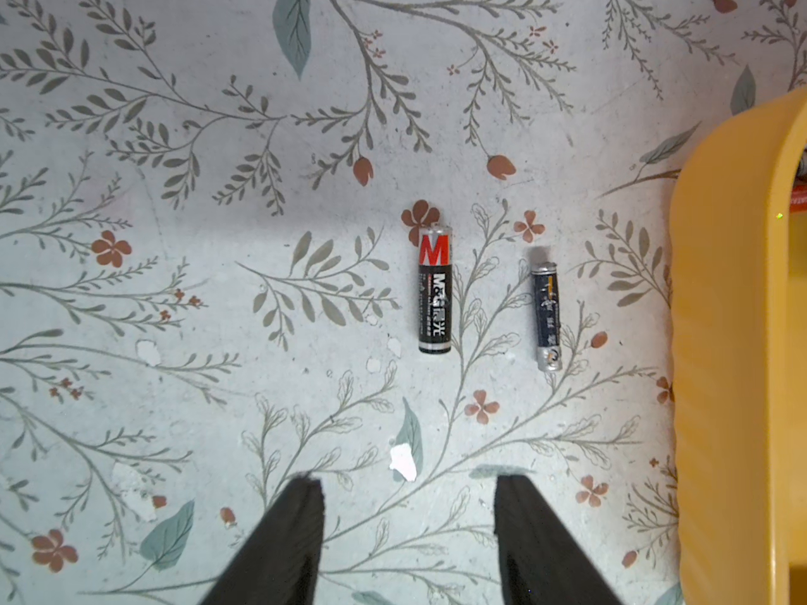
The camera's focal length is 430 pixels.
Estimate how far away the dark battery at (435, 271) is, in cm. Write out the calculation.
Real size ≈ 4.9 cm
Opposite edges: (435, 224), (435, 353)
Apparent size = 353 − 224 = 129 px
Depth = focal length × real size ÷ apparent size = 430 × 4.9 ÷ 129 = 16.3 cm
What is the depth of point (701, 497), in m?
0.16
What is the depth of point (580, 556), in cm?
6.6
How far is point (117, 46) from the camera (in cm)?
16.9
